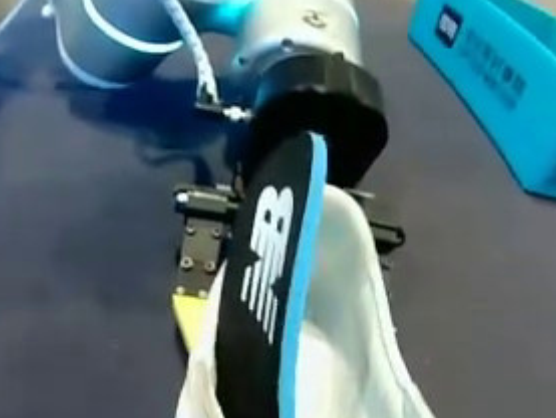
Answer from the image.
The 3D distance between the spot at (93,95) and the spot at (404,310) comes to 0.357 m.
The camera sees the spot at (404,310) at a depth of 0.282 m.
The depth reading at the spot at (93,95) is 0.403 m.
